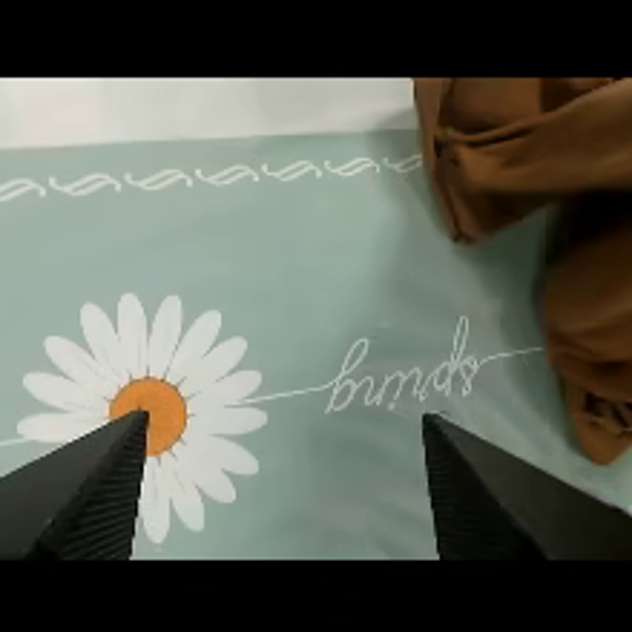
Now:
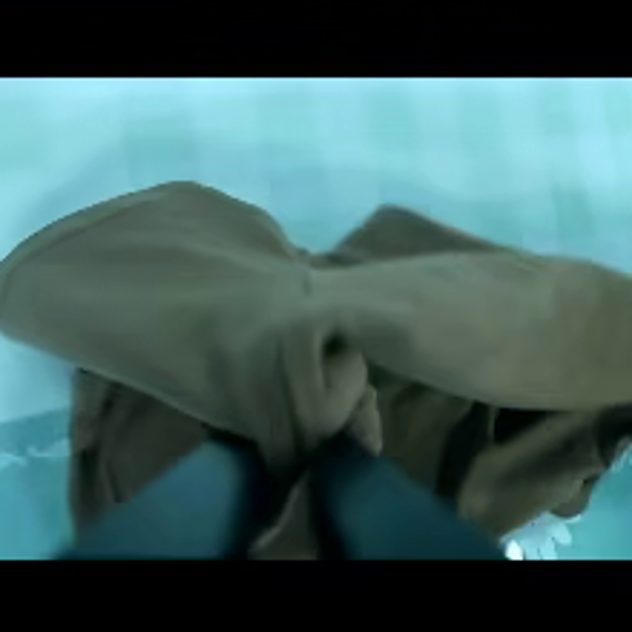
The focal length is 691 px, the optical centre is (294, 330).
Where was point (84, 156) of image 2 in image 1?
out of view
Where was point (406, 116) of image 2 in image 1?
out of view
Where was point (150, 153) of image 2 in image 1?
out of view
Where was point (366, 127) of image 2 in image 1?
out of view
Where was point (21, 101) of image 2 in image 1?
out of view
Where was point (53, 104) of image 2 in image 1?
out of view
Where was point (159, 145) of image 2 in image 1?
out of view
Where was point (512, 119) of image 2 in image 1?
out of view
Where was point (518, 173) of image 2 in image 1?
out of view
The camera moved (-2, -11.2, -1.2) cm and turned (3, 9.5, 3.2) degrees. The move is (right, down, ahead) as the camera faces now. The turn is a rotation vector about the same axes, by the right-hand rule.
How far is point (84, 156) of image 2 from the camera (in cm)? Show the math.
Match in image 1: out of view, so can't triangulate
Estimated depth ≈ 34.2 cm
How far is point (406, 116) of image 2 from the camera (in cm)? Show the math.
Match in image 1: out of view, so can't triangulate
Estimated depth ≈ 44.8 cm
